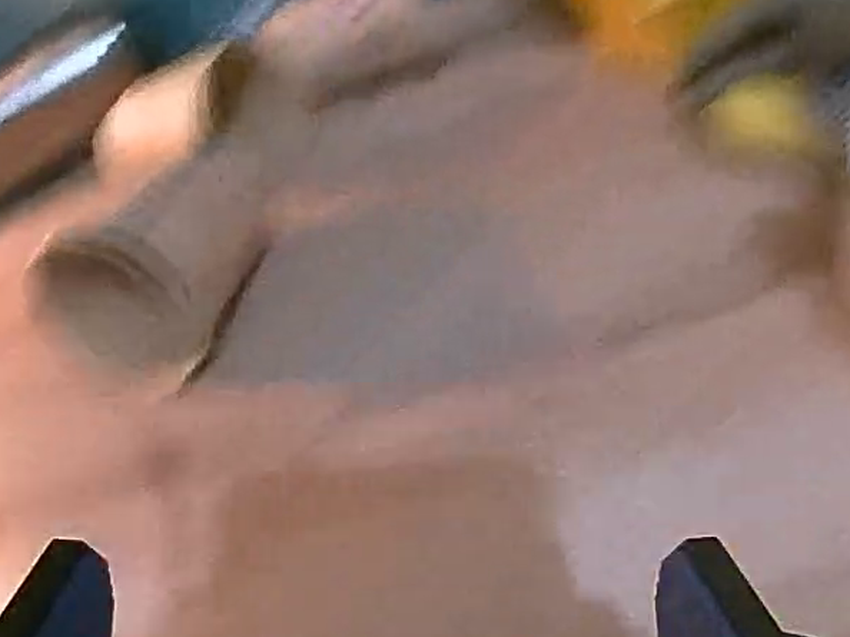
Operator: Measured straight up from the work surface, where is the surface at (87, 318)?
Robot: 2.5 cm
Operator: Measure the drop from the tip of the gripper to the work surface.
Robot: 8.8 cm
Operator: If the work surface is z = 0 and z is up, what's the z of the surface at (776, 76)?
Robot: 3.2 cm
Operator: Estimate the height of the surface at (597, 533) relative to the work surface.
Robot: 0.0 cm
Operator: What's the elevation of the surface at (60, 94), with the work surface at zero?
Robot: 5.1 cm
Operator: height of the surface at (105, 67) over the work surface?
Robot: 5.3 cm
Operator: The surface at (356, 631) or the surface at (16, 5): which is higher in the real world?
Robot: the surface at (16, 5)
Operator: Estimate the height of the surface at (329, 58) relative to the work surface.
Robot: 2.6 cm
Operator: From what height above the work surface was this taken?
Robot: 19.4 cm
